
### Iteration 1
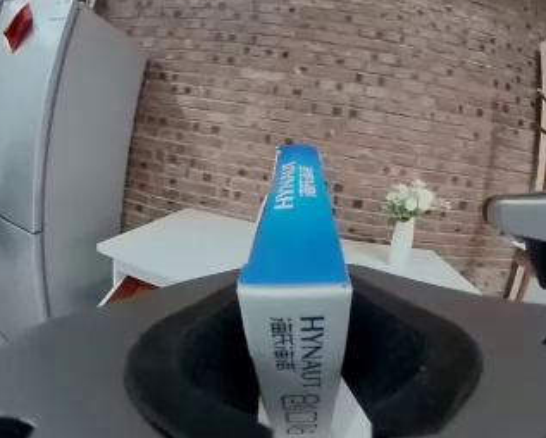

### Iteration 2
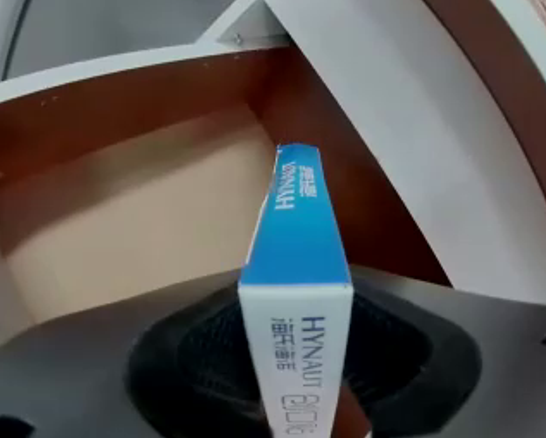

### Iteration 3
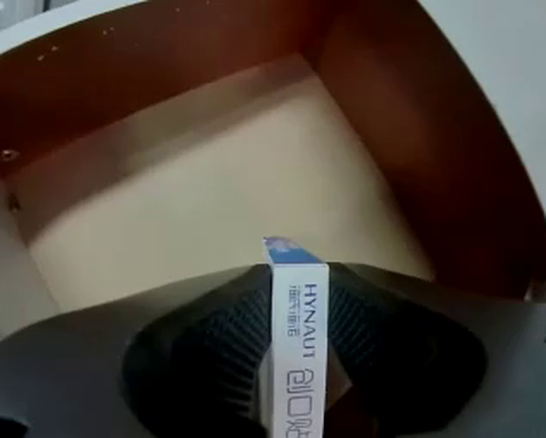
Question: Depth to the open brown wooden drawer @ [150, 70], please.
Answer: 0.135 m.

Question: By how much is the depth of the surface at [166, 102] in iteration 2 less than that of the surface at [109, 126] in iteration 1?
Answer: 0.854 m.

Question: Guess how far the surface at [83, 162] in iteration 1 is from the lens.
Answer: 0.960 m.

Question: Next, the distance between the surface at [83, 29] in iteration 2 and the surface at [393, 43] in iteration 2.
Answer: 0.640 m.

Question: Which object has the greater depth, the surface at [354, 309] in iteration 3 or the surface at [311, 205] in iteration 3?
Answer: The surface at [311, 205] in iteration 3.

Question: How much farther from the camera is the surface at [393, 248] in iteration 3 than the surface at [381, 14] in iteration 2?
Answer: 0.125 m.

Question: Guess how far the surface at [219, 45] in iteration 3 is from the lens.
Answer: 0.145 m.

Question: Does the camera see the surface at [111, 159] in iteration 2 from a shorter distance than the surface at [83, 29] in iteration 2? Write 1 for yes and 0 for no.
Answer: 1

